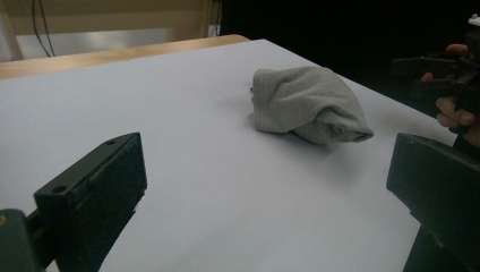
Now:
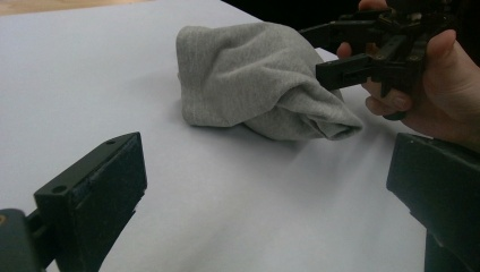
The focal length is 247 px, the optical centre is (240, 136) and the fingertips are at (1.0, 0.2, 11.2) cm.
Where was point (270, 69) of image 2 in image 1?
[311, 96]
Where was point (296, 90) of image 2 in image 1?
[327, 109]
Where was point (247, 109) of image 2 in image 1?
[296, 121]
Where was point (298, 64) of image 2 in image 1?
[330, 92]
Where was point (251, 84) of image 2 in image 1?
[300, 105]
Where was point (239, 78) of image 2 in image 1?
[292, 101]
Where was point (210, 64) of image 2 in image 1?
[273, 92]
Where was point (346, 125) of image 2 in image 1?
[361, 132]
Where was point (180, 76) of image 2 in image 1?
[253, 100]
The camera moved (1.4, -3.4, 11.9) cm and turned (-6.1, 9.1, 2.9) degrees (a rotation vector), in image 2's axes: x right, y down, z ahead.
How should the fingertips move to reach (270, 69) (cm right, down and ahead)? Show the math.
In image 1: (311, 96)
Lens distortion: small
With the camera's turn undone = (311, 96) rotated by (6.1, -9.1, -2.9) degrees = (268, 68)
Parallax in x = 268 − 270 = -2 px, too small to triangulate
Depth by eye ≈ 17.9 cm
Right of the camera = (x − centre x) × depth ÷ focal length = (270 − 240) × 17.9 ÷ 247 = 2.2 cm
Down from the camera = (y − centre y) × depth ÷ focal length = (69 − 136) × 17.9 ÷ 247 = -4.9 cm
From the fingertips = (right, down, depth) − fingertips = (2.2, -4.9, 17.9) − (1.0, 0.2, 11.2) = (1.2, -5.1, 6.7) cm
Is that point where the fingertips would close? no
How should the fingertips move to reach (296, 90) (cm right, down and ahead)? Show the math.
In image 1: (327, 109)
Lens distortion: small, but the shift is too small to rely on once the turn is undone
Depth by eye ≈ 17.1 cm
Right of the camera = (x − centre x) × depth ÷ focal length = (296 − 240) × 17.1 ÷ 247 = 3.9 cm
Down from the camera = (y − centre y) × depth ÷ focal length = (90 − 136) × 17.1 ÷ 247 = -3.2 cm
From the fingertips = (right, down, depth) − fingertips = (3.9, -3.2, 17.1) − (1.0, 0.2, 11.2) = (2.9, -3.4, 5.9) cm
Is that point where the fingertips would close? no
